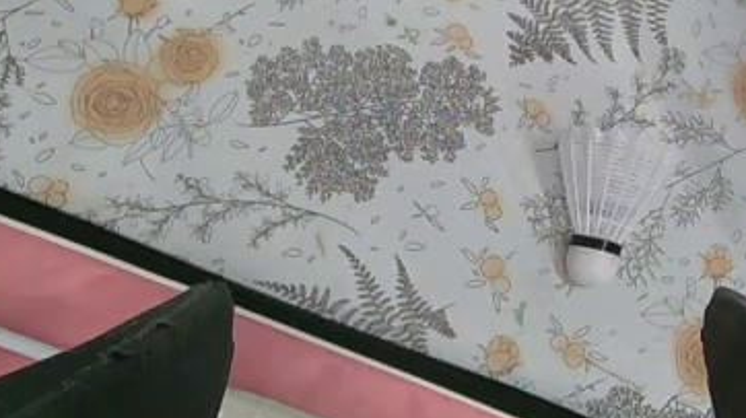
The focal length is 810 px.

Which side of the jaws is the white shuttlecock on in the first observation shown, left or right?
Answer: Right.
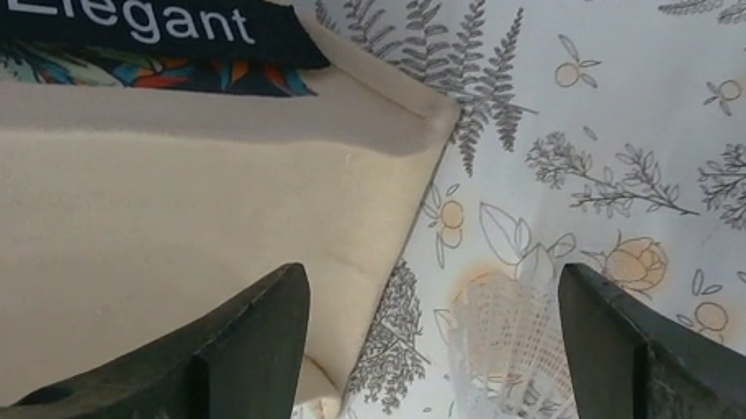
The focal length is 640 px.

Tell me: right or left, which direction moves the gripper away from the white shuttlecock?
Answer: Left.
